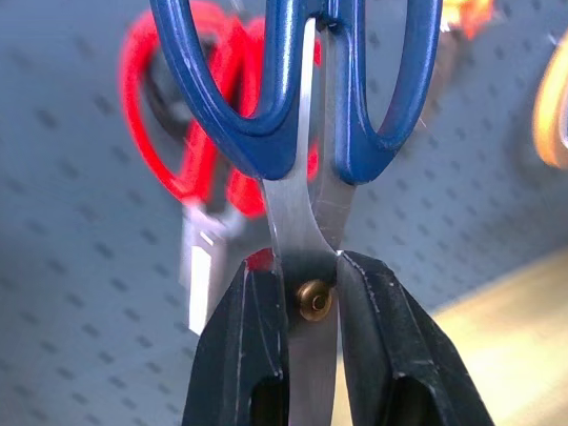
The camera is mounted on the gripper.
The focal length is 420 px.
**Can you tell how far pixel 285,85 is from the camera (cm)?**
9.0 centimetres

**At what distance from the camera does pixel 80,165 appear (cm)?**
20.9 centimetres

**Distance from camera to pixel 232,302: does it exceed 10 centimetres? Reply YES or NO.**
NO

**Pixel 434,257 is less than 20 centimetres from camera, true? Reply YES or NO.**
NO

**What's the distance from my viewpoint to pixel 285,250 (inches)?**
3.8 inches

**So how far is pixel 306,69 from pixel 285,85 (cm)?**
0.9 centimetres

